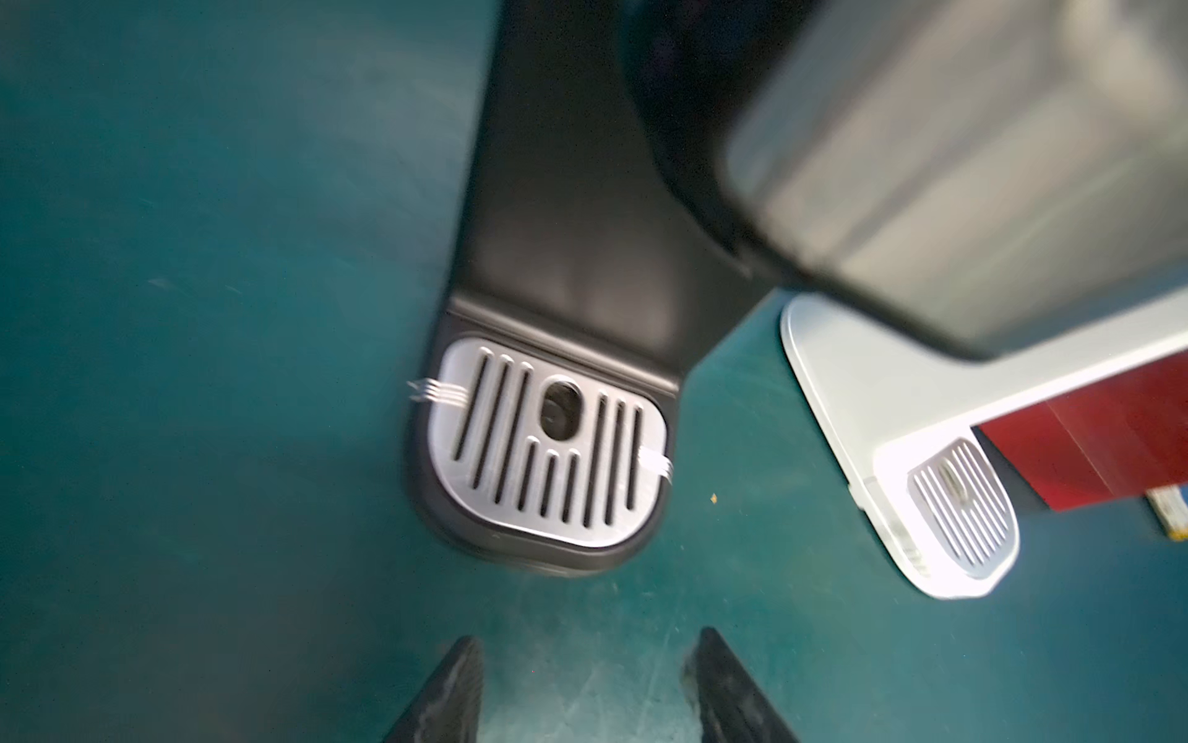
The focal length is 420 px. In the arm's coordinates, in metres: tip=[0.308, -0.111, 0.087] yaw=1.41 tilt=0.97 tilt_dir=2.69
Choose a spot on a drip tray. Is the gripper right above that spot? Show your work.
Drip tray: at (546, 444)
Where the gripper would land: (512, 605)
Gap right in the image ≈ 0.006 m
Gap up in the image ≈ 0.056 m
Image right, in the arm's axes = (cos(yaw), sin(yaw)) = (cos(1.41), sin(1.41)) = (0.160, 0.987)
Image up, in the arm's axes = (-sin(yaw), cos(yaw)) = (-0.987, 0.160)
Move = gap right · image right + gap up · image up = 0.006 · (0.160, 0.987) + 0.056 · (-0.987, 0.160) = (-0.054, 0.015) m
New position = tip + move = (0.308, -0.111) + (-0.054, 0.015) = (0.254, -0.096) m
Length of the move = √((-0.054)² + 0.015²) = 0.056 m
Lined up (within 0.02 m)? 0.056 ≥ 0.02, so no
